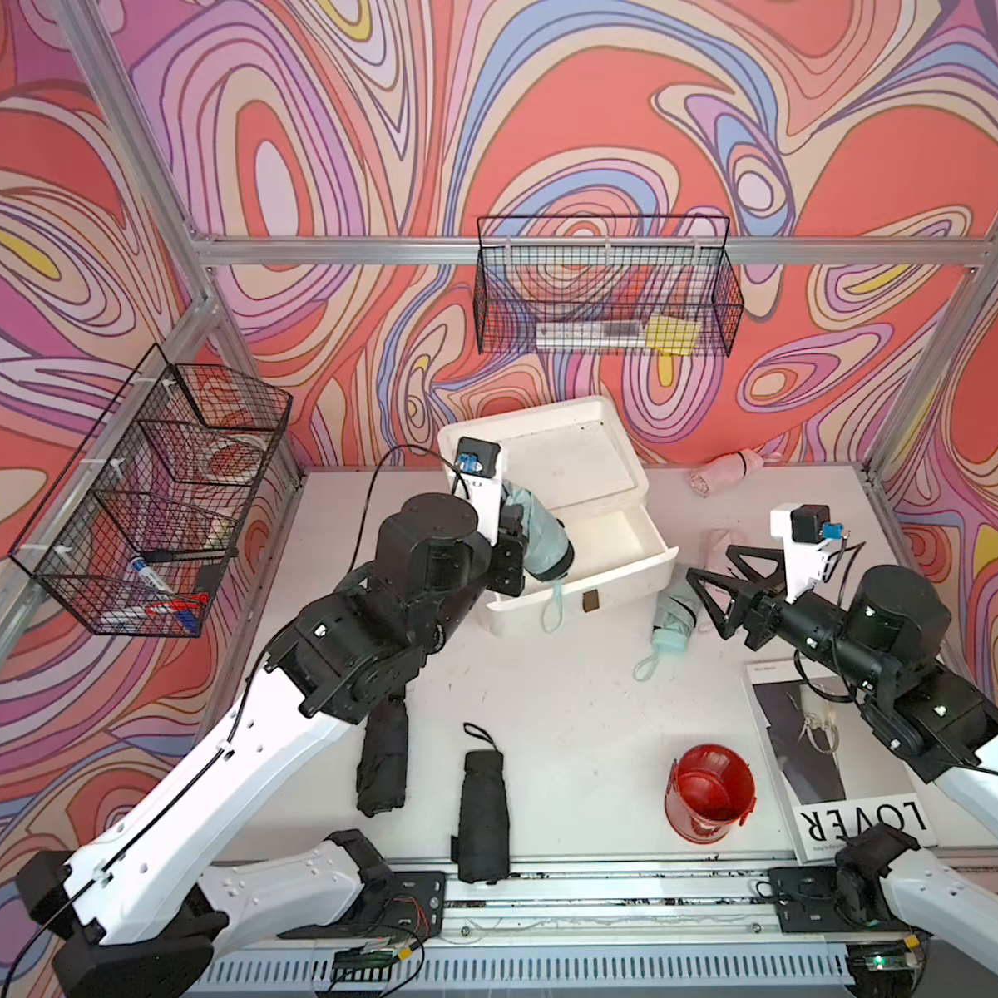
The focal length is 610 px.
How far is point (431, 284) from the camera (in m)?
0.977
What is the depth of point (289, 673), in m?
0.426
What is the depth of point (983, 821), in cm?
48.3
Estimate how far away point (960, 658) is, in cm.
101.3
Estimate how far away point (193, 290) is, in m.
0.934
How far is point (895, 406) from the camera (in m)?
1.161
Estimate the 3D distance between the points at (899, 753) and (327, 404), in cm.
104.8
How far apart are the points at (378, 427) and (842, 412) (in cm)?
90.2
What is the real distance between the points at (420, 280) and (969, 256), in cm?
83.9
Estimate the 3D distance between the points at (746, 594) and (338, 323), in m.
0.813
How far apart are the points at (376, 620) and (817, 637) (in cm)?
40.1
